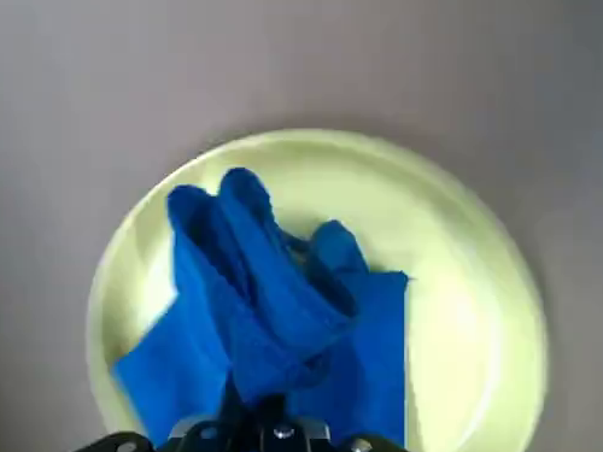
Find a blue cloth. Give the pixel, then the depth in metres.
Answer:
[261, 312], 0.141 metres

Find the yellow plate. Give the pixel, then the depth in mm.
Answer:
[463, 300], 188 mm

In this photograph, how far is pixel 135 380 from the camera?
182 millimetres

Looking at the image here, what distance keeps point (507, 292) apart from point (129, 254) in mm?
161

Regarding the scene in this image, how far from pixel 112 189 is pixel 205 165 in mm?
52

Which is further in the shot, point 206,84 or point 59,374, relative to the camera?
point 59,374

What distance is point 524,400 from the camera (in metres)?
0.187

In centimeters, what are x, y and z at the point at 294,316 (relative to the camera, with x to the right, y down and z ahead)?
(-0.2, 2.7, 14.0)

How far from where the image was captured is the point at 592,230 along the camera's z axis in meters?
0.188

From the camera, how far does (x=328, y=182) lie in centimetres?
19.1

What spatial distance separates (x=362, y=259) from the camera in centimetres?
19.0

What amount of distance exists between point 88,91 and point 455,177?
16.7 centimetres

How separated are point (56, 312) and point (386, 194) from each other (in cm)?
17.5

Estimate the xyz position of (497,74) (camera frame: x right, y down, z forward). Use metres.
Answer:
(0.076, -0.059, 0.184)

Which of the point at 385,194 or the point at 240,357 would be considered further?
the point at 385,194

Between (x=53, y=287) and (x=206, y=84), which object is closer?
(x=206, y=84)

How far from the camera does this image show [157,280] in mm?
216

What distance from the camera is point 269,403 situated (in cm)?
12.8

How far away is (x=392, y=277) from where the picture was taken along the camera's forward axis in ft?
0.623
